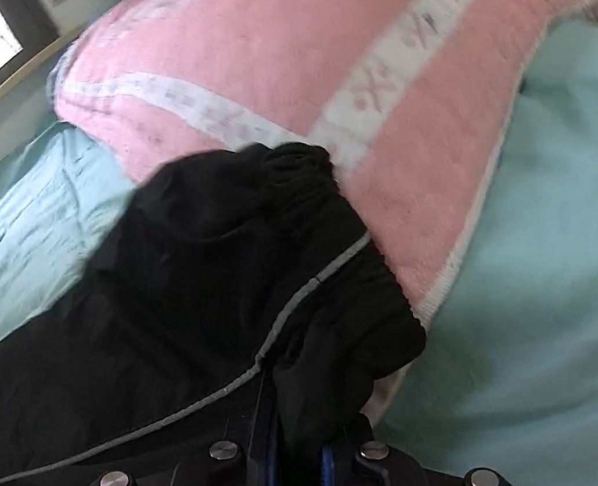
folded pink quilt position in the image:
(301, 49)
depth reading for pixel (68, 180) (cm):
48
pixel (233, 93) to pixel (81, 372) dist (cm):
16
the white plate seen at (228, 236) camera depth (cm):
Not in frame
